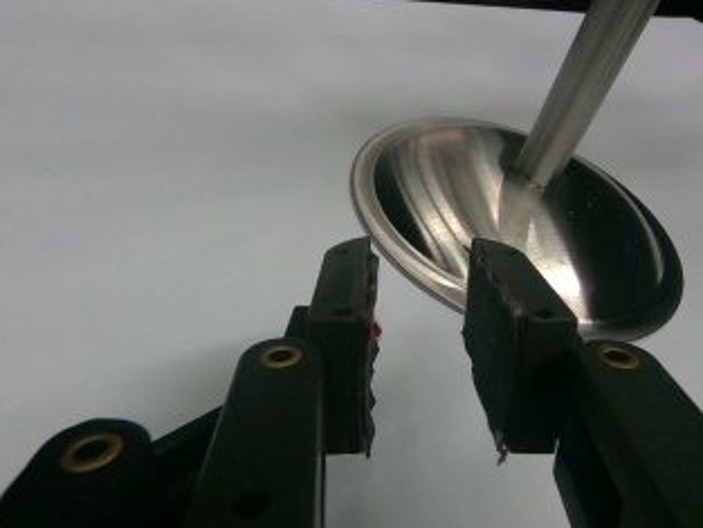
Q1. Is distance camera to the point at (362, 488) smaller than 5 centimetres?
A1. no

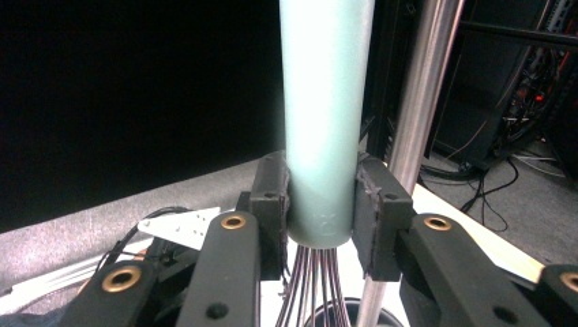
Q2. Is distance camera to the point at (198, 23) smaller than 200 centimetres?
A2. yes

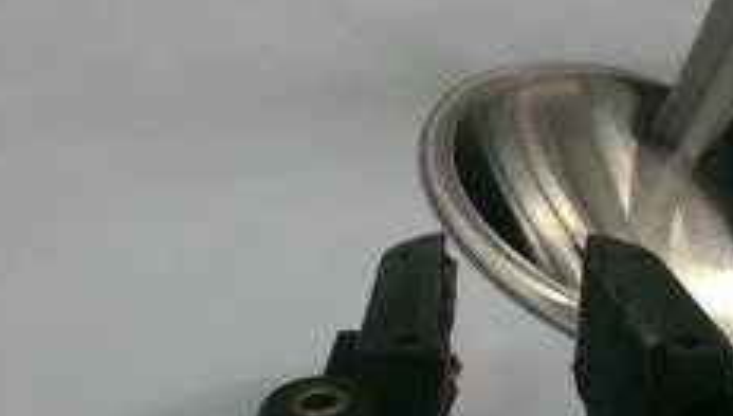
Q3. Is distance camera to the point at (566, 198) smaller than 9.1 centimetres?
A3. no

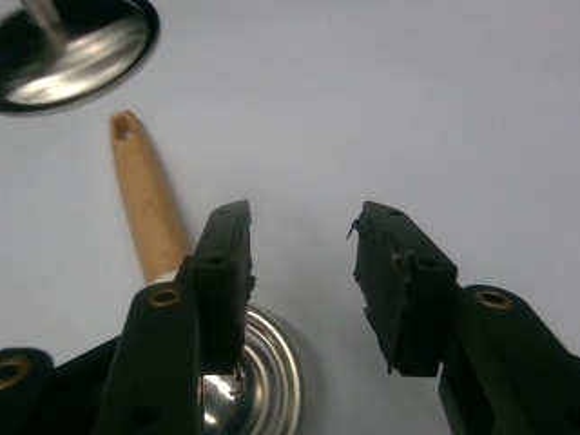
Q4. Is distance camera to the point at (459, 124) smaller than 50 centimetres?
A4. yes

